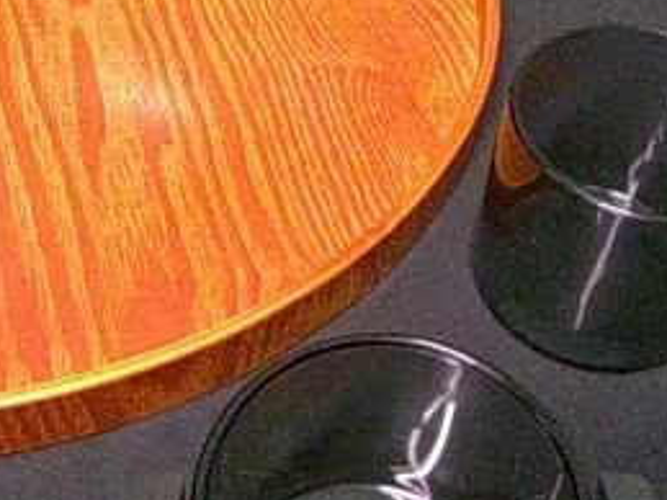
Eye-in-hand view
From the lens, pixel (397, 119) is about 301 mm away.
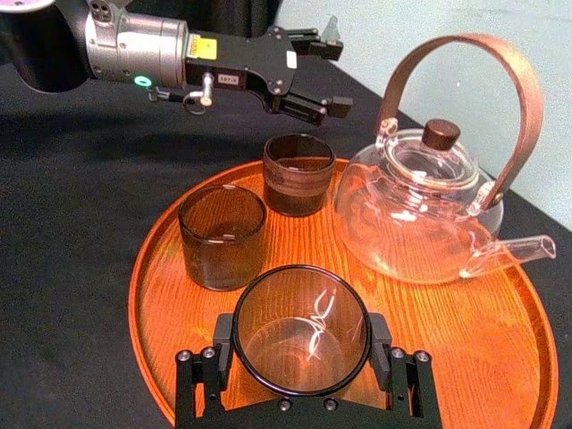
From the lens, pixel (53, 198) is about 360 mm away.
